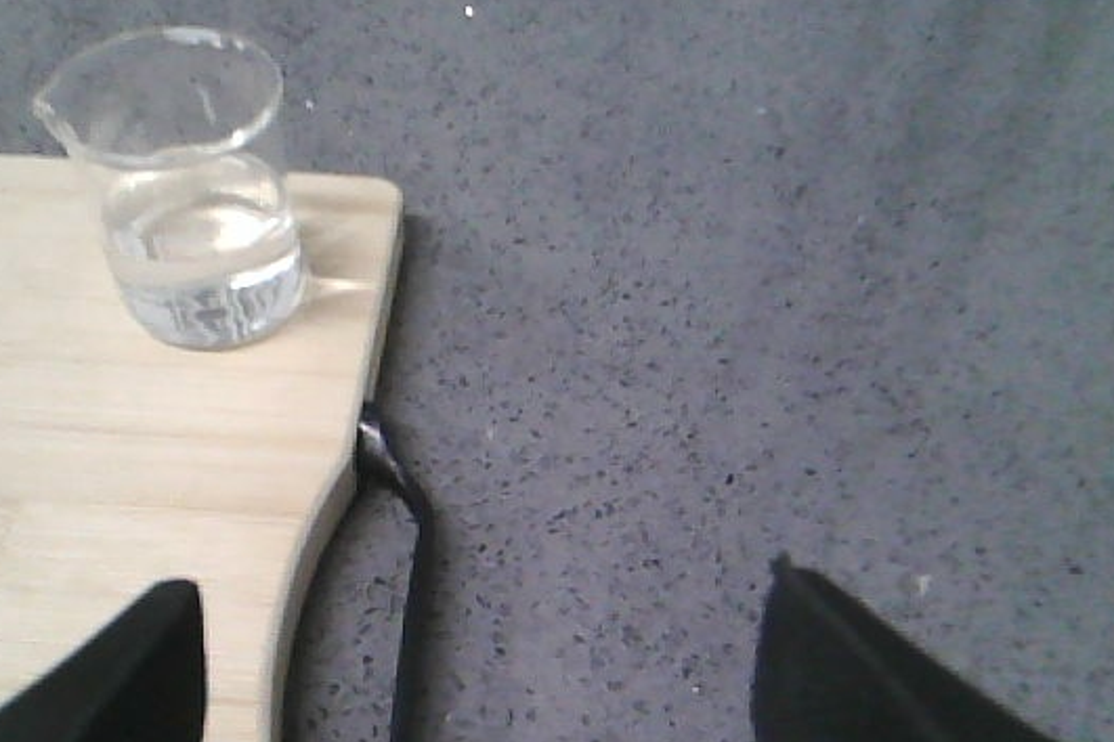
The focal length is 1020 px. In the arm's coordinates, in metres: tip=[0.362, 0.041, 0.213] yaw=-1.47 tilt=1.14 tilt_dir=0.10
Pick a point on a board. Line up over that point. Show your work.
Board: pixel (34, 462)
Where the gripper would land: below the image
Offset right in the image ~ -0.100 m
Offset up in the image ~ 0.085 m
Image right, in the arm's axes = (cos(yaw), sin(yaw)) = (cos(-1.47), sin(-1.47)) = (0.101, -0.995)
Image up, in the arm's axes = (-sin(yaw), cos(yaw)) = (0.995, 0.101)
Move = offset right * image right + offset up * image up = -0.100 * (0.101, -0.995) + 0.085 * (0.995, 0.101) = (0.074, 0.108) m
Target = tip + move = (0.362, 0.041) + (0.074, 0.108) = (0.436, 0.149) m
Distance to move = sqrt(0.074**2 + 0.108**2) = 0.131 m
Already lined up (within 0.02 m)? 0.131 >= 0.02, so no
